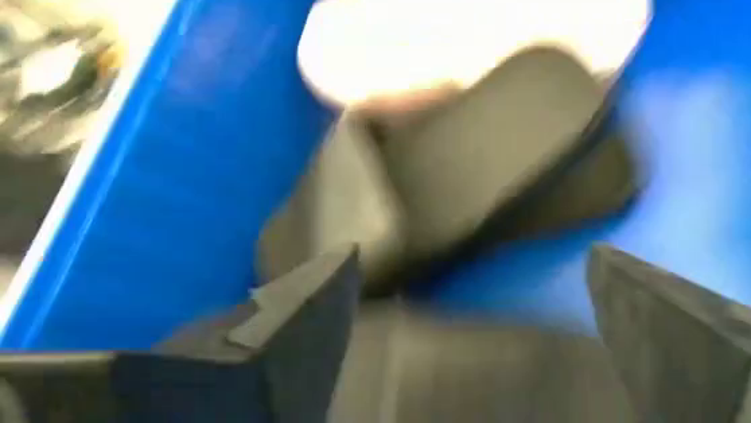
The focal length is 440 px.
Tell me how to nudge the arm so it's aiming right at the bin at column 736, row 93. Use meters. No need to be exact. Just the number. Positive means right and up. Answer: (0.19, 0.01)
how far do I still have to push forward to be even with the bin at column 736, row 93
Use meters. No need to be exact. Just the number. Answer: 0.19
